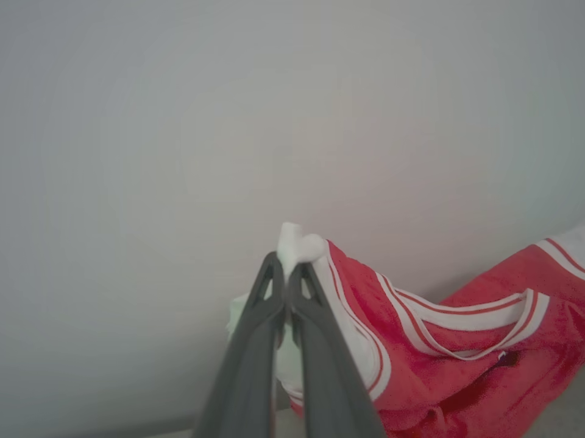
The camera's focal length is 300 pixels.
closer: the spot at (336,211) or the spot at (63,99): the spot at (63,99)
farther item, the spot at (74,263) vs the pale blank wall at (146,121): the spot at (74,263)
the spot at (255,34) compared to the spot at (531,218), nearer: the spot at (255,34)
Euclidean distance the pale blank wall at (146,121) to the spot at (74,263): 14.2 cm
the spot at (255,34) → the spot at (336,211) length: 15.5 cm
